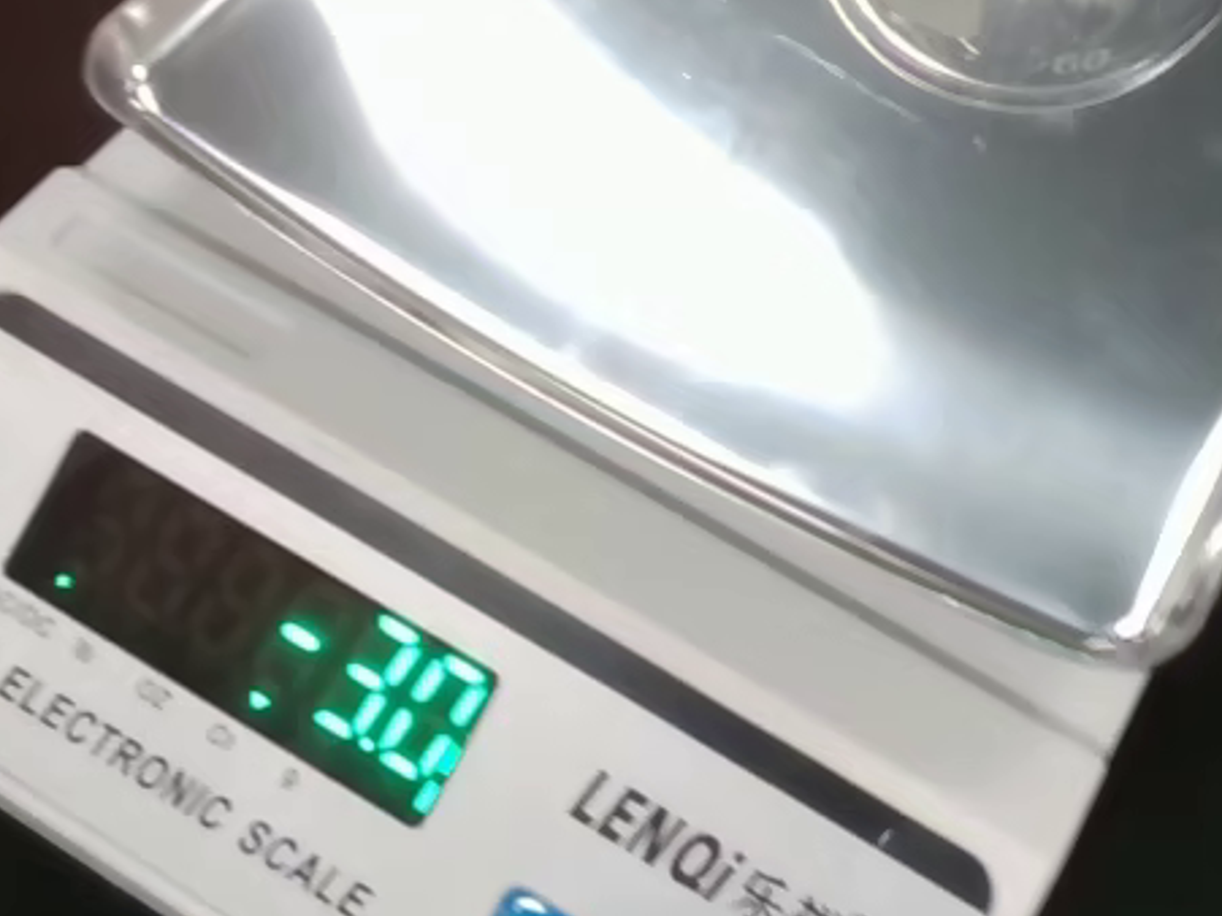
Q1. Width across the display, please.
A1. 25 millimeters.

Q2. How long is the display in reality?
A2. 78 millimeters.

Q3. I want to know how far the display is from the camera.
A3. 252 millimeters.

